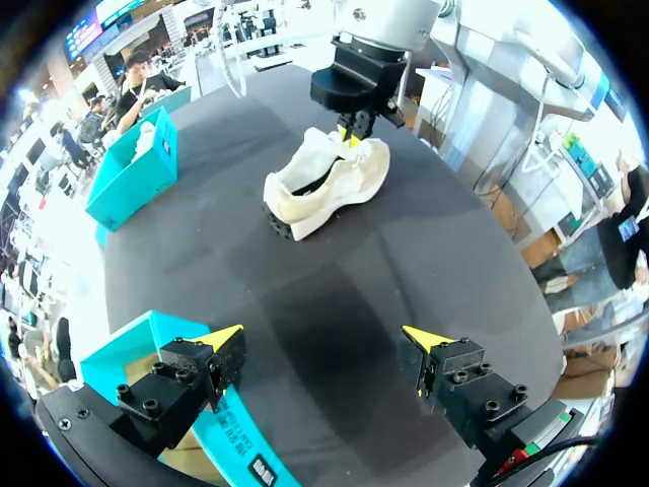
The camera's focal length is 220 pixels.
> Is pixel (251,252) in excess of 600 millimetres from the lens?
No
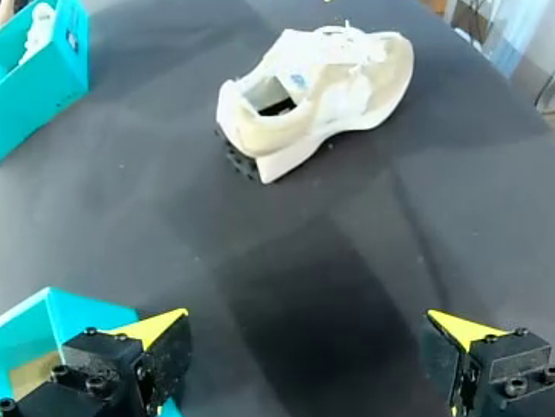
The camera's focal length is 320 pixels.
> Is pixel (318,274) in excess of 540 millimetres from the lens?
No
